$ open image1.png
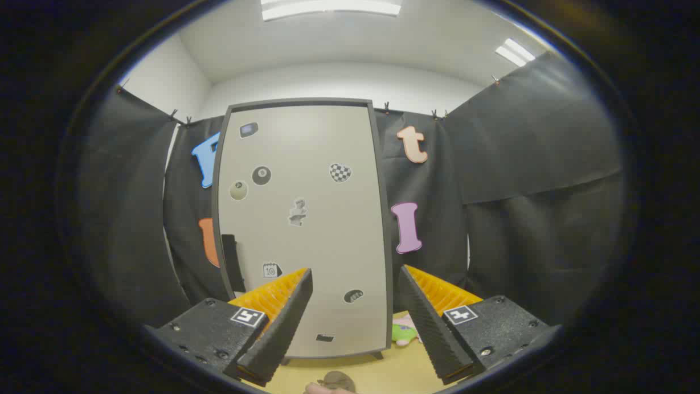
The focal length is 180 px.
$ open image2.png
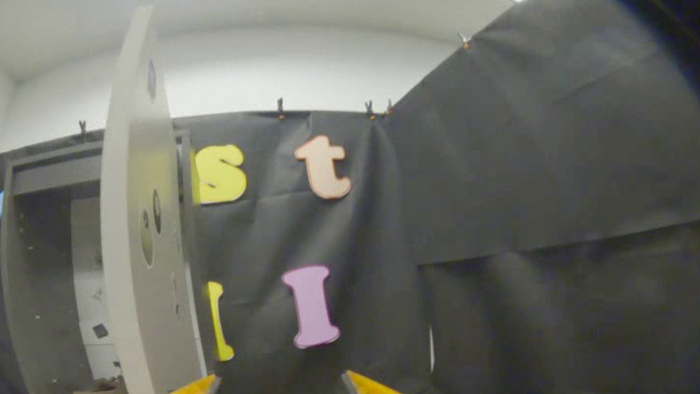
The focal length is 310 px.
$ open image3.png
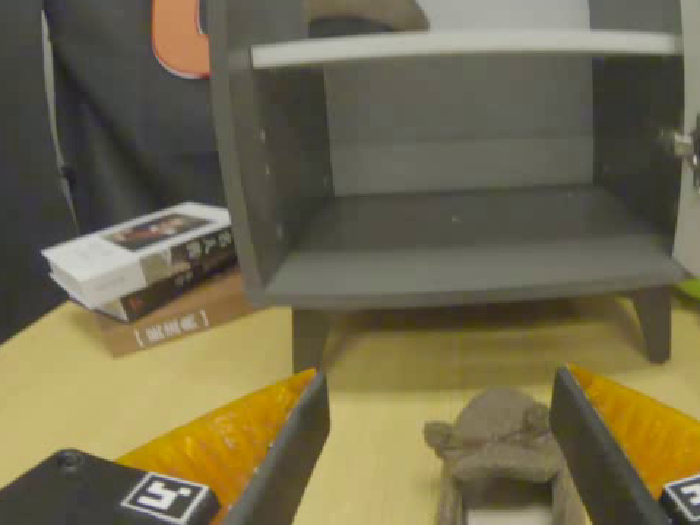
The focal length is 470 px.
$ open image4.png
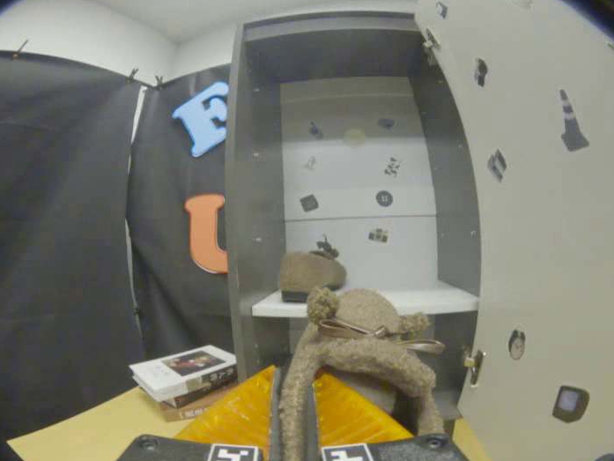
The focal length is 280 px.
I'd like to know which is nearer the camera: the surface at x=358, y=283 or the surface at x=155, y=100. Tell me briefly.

The surface at x=358, y=283 is the nearer one.

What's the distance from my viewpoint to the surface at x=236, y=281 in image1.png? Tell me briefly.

It's about 318 millimetres away.

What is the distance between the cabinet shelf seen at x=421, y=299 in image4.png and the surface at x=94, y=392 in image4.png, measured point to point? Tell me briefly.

It's about 1062 millimetres.

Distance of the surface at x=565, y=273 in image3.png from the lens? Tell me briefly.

Roughly 338 millimetres from the viewpoint.

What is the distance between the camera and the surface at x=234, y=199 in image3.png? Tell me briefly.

Somewhere near 334 millimetres.

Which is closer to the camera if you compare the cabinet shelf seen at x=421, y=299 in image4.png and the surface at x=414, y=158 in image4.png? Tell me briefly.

The cabinet shelf seen at x=421, y=299 in image4.png is closer.

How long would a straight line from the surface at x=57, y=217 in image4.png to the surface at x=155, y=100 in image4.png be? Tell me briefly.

About 704 millimetres.

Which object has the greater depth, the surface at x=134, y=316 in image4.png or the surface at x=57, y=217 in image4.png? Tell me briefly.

Probably the surface at x=134, y=316 in image4.png.

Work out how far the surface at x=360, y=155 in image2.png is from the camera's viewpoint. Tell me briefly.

The surface at x=360, y=155 in image2.png sits about 1222 millimetres away.

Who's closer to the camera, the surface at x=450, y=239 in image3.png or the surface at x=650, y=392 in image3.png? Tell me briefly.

The surface at x=650, y=392 in image3.png is closest.

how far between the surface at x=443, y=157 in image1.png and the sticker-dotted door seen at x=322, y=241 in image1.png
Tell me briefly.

My estimate is 942 millimetres.

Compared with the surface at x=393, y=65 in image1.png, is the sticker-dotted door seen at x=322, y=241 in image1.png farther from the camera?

No

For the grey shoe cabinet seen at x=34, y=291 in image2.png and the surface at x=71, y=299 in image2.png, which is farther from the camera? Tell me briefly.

The surface at x=71, y=299 in image2.png is deeper.

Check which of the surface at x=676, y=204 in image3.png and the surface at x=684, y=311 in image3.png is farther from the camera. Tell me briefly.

Farther: the surface at x=684, y=311 in image3.png

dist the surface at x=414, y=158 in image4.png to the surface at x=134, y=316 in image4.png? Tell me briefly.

Looks like 1084 millimetres.

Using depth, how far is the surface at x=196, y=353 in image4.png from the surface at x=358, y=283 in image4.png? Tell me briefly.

Around 462 millimetres, point to point.

